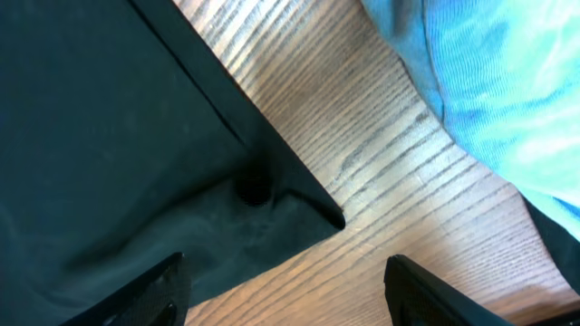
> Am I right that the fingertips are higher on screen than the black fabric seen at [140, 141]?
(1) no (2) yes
1
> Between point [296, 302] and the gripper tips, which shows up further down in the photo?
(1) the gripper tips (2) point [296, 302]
2
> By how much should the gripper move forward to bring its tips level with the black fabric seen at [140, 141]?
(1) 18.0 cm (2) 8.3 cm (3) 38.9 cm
2
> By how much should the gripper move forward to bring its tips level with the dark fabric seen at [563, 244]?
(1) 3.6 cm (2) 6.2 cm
2
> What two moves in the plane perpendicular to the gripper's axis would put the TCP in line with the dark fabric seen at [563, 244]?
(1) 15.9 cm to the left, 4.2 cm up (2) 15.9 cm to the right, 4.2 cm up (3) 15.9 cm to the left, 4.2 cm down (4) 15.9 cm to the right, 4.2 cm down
4
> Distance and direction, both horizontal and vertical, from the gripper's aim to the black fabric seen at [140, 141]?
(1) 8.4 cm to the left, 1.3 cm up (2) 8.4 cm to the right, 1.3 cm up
1
